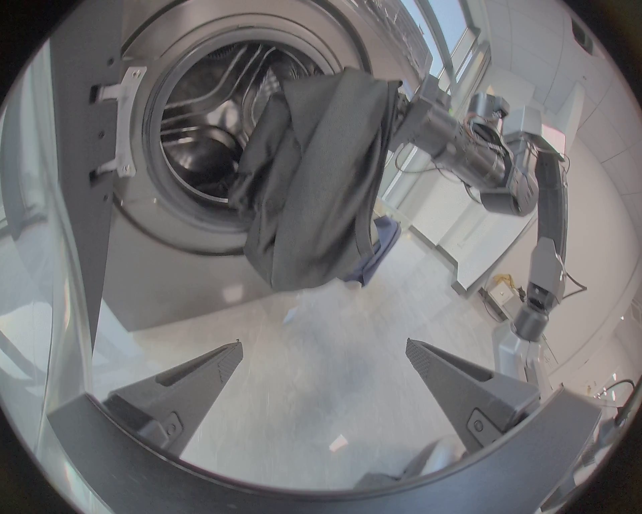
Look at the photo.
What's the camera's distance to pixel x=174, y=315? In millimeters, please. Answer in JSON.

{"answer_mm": 345}

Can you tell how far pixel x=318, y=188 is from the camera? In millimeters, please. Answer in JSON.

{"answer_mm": 155}

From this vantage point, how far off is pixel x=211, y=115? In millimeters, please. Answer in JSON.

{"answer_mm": 324}

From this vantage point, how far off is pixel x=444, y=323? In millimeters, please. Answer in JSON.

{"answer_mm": 966}

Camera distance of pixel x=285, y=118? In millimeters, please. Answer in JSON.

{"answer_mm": 164}

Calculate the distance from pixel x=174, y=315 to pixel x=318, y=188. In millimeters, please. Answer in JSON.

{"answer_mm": 463}

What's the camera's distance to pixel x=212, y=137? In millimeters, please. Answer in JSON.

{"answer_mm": 372}

